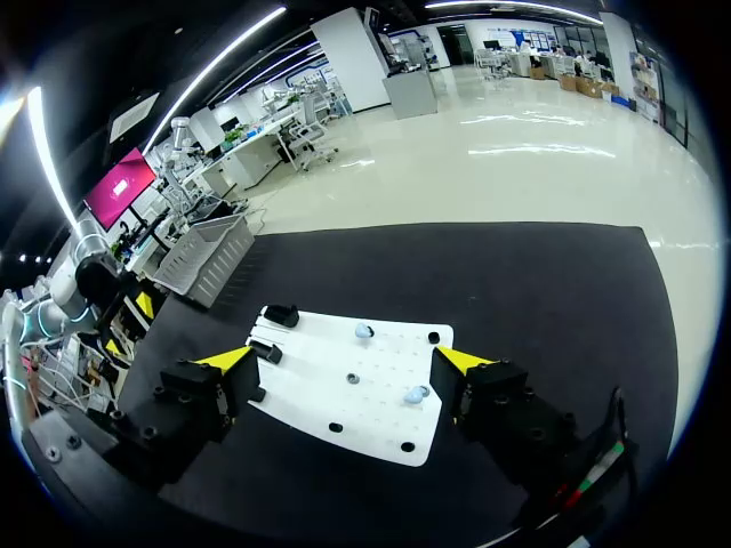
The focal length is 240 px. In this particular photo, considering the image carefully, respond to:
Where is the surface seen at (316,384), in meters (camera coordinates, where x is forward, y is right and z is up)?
(0.264, -0.042, -0.141)

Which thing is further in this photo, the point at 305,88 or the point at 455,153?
the point at 305,88

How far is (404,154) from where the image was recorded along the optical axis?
234.4cm

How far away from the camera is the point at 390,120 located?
3.454 meters

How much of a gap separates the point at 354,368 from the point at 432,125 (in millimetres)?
3384

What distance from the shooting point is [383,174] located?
2.207m

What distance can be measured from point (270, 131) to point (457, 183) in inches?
109.94

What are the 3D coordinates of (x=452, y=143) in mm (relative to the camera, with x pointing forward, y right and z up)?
(2190, 1084, 1324)

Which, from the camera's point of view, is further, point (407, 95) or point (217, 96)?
point (217, 96)

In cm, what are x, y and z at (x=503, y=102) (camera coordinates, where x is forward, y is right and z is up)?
(269.1, 248.9, 270.9)

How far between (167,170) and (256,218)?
1.323 meters

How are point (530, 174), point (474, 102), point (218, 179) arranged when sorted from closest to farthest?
1. point (530, 174)
2. point (474, 102)
3. point (218, 179)

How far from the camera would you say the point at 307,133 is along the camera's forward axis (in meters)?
3.082

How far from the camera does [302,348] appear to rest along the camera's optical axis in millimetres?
306

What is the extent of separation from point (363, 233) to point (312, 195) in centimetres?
218.4

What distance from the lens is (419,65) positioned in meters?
2.886

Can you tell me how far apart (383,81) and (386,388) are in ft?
13.031

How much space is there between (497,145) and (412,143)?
1000mm

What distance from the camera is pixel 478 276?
282 mm

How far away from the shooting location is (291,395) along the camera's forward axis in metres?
0.264

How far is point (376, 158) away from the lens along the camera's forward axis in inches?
99.45

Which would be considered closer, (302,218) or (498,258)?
(498,258)

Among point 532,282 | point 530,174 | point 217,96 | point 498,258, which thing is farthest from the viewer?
point 217,96
